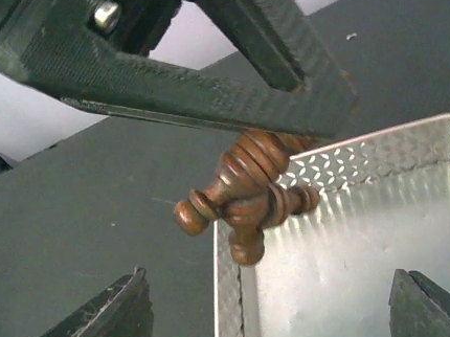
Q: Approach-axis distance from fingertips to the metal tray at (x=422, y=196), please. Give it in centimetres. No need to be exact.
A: Approx. 17 centimetres.
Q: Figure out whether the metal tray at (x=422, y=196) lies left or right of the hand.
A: Hmm, right.
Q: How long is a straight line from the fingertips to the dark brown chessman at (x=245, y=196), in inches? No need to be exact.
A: 1 inch, roughly.
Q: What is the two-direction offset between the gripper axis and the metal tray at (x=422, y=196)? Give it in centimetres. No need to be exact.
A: Move the gripper 11 centimetres right and 8 centimetres down.
